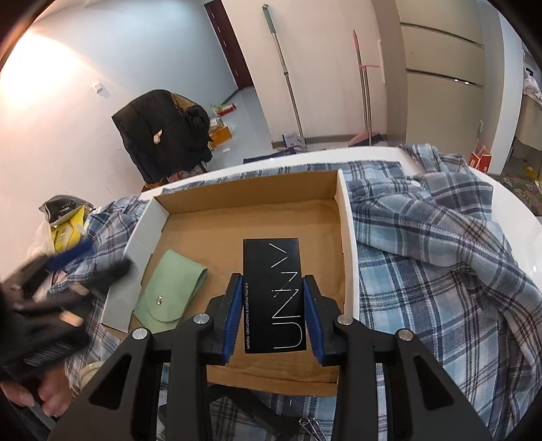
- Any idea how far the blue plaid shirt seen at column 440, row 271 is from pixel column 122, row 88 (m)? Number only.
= 2.432
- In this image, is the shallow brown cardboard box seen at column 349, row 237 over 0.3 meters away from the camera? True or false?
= False.
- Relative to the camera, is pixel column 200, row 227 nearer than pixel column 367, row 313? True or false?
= False.
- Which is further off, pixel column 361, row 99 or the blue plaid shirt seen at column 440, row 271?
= pixel column 361, row 99
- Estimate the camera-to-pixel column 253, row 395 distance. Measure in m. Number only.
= 0.121
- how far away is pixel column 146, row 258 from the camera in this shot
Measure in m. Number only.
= 0.232
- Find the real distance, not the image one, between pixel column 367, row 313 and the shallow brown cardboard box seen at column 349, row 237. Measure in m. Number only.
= 0.064
